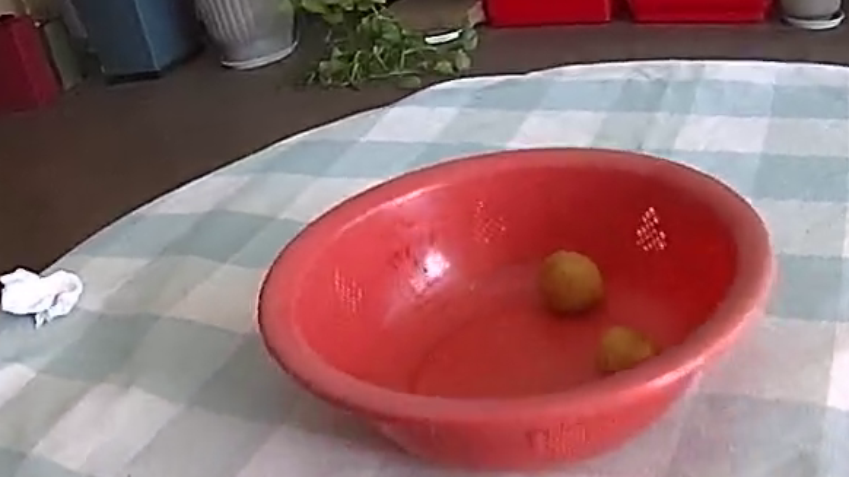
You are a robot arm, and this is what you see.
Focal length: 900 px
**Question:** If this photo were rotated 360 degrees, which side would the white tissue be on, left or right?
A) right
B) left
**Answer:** B)

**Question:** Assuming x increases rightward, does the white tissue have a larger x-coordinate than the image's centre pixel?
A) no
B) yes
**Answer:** A)

